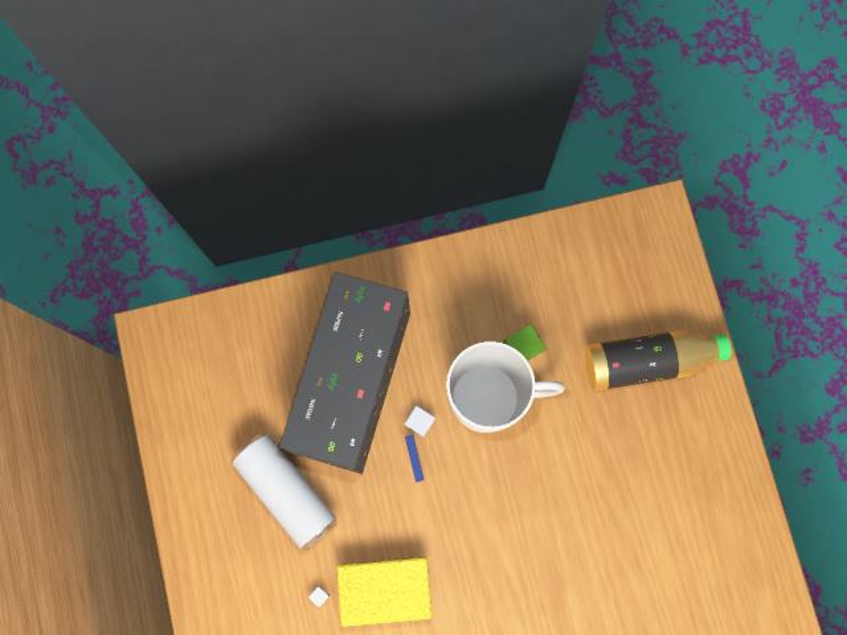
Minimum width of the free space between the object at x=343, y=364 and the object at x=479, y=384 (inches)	2.6
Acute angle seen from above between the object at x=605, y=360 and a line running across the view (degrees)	9
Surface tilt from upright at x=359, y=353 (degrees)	90
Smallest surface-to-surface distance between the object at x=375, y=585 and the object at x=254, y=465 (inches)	1.4
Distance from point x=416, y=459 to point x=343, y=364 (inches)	6.3
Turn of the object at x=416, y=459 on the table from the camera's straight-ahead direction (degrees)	12
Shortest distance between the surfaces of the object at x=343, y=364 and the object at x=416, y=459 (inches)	1.4
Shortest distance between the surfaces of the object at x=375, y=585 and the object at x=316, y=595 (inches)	0.5
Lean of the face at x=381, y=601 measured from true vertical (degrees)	90
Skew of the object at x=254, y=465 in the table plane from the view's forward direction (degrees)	38
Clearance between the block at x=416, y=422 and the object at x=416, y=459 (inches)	0.2
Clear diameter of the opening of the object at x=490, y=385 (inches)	3.5
